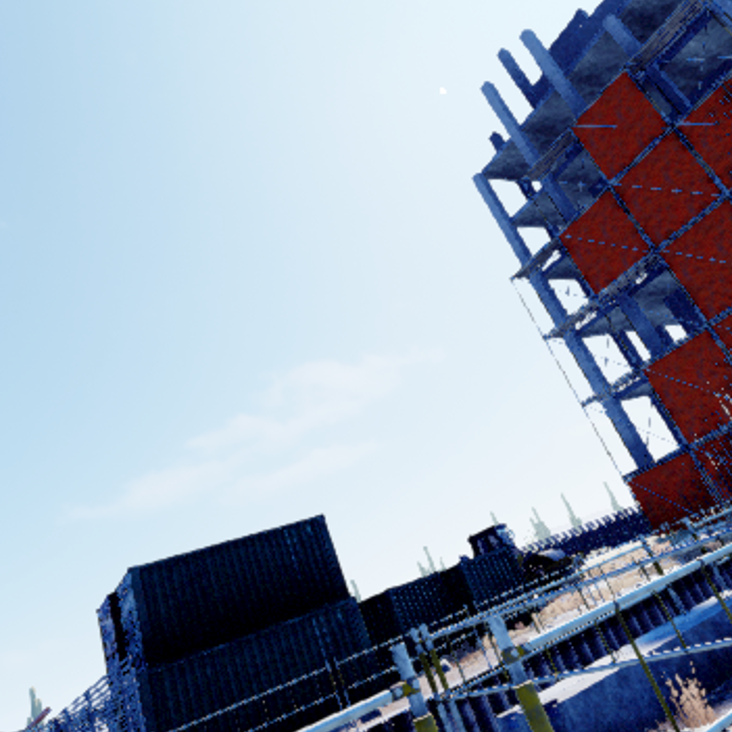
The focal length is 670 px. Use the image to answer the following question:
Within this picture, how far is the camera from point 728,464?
3047cm

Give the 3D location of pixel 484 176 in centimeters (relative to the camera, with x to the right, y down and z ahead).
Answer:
(757, -1257, 4240)

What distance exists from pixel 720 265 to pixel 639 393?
32.8 feet

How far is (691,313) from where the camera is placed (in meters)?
36.9

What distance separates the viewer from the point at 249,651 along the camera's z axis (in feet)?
58.5

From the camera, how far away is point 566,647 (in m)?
17.9

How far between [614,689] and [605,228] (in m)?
30.0

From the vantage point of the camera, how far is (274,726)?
1732 centimetres

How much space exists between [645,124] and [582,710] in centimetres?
3039

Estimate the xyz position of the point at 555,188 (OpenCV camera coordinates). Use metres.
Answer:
(10.66, -10.36, 37.61)

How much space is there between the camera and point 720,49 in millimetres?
32115

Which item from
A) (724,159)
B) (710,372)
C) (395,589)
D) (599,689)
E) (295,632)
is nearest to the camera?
(599,689)

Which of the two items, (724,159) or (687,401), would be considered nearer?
(724,159)

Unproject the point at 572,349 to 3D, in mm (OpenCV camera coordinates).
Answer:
(11391, -1316, 38402)

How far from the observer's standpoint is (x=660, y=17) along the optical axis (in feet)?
113

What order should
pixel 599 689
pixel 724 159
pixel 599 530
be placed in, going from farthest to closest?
pixel 599 530, pixel 724 159, pixel 599 689

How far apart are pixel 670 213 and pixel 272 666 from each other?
25.1m

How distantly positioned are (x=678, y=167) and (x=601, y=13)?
47.5 feet

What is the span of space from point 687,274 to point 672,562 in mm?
13026

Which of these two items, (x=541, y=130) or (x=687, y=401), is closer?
(x=687, y=401)

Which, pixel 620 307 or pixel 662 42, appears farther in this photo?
pixel 620 307

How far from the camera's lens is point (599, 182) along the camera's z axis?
40.0 meters

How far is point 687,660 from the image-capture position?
7.11 m
